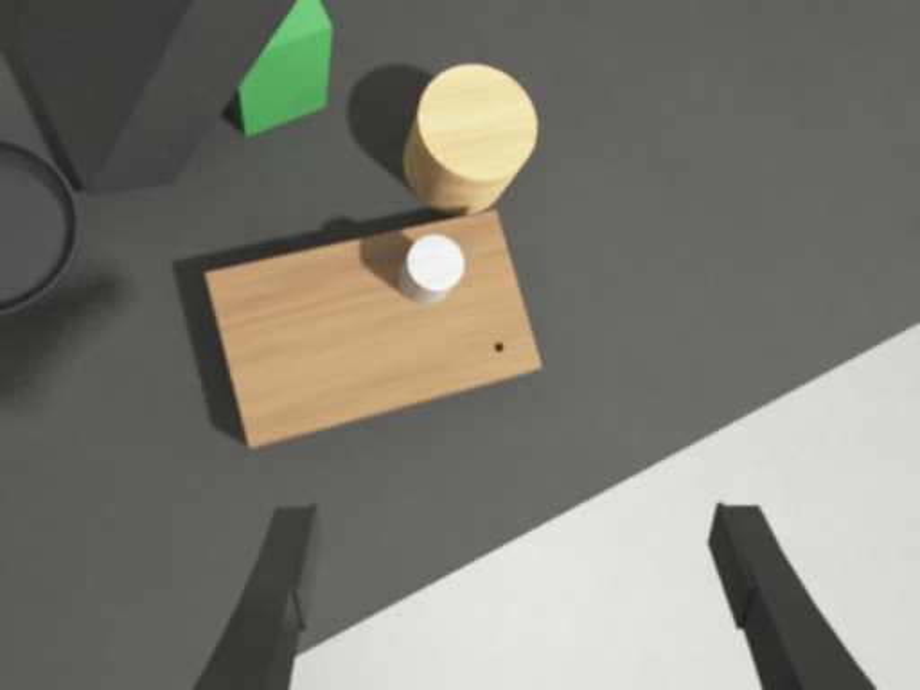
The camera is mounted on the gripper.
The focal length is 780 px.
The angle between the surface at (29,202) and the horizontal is 0 degrees.
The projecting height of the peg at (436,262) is 3 cm.
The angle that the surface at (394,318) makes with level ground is 0 degrees.
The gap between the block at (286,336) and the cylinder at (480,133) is 1 cm.
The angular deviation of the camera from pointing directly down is 15 degrees.
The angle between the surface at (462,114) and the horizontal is 0 degrees.
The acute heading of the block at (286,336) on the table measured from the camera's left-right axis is 16 degrees.
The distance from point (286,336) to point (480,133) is 13 cm.
